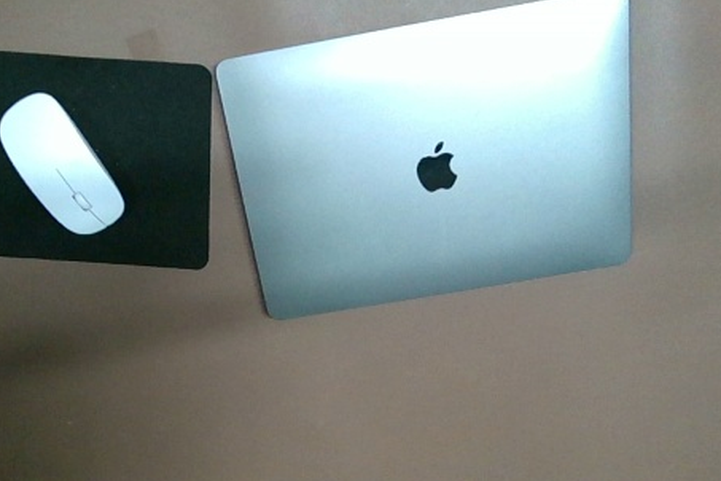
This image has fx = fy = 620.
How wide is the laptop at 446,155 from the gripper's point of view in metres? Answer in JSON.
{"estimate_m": 0.210}
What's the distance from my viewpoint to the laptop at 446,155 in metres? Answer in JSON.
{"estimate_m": 0.477}
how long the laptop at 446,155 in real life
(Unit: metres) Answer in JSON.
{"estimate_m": 0.302}
